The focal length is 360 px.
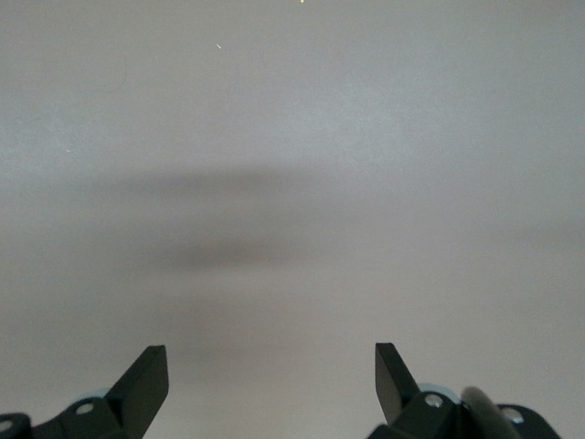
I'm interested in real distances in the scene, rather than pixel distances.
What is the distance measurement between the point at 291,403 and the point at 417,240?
0.996ft

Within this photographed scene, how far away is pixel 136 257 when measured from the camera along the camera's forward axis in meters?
0.49

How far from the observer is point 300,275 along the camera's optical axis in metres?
0.49

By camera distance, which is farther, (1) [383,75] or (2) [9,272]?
(2) [9,272]

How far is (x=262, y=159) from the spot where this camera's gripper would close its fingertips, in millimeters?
328

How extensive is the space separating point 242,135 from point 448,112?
0.861 ft

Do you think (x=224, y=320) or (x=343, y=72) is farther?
(x=224, y=320)

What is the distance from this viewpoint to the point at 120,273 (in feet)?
1.61

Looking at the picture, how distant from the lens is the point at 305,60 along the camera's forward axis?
17.11 inches

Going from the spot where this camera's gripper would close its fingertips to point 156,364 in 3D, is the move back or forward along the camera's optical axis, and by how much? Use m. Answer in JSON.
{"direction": "back", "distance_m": 0.026}

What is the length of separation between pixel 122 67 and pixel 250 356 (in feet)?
1.39

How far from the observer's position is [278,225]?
475 mm

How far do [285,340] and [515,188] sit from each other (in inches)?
14.75

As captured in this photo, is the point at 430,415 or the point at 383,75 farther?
the point at 383,75

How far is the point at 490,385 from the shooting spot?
0.52 metres

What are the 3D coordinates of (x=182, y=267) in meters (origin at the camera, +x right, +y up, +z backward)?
(-0.155, -0.064, -0.487)

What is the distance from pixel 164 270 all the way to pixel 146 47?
28.8cm

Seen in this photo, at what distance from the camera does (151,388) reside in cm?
13.2

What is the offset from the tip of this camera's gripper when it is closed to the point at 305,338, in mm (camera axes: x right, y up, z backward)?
(26, -109, -342)

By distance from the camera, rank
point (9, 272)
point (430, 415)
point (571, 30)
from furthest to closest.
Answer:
point (9, 272), point (571, 30), point (430, 415)

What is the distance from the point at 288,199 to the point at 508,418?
38.9 centimetres

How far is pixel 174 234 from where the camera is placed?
47.9 centimetres

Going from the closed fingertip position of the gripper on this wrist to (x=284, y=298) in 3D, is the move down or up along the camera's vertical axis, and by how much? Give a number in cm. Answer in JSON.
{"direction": "down", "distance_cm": 4.9}

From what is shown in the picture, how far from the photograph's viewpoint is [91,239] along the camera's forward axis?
481mm

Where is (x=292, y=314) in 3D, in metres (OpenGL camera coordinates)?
(-0.004, -0.131, -0.498)

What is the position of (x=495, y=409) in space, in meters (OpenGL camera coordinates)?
(0.057, -0.053, -0.099)

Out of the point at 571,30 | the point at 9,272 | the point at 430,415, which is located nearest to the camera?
the point at 430,415
